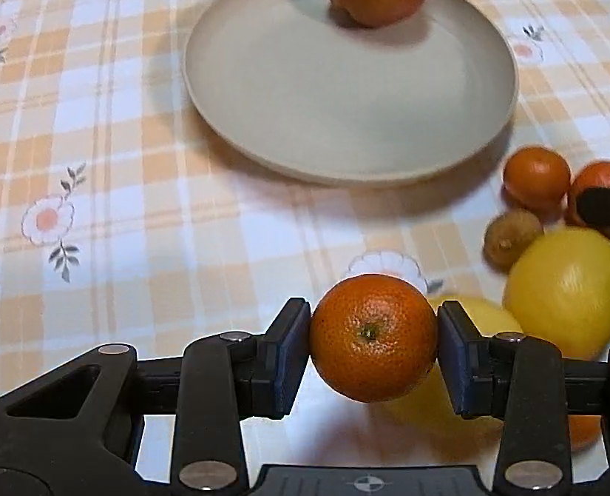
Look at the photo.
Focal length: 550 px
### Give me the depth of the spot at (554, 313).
roughly 20.5 cm

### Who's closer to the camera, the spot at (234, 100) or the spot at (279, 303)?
the spot at (279, 303)

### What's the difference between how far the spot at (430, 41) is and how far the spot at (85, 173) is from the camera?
roughly 5.2 cm

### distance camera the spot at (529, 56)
roughly 34.5 cm

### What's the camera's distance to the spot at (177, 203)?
roughly 28.1 cm

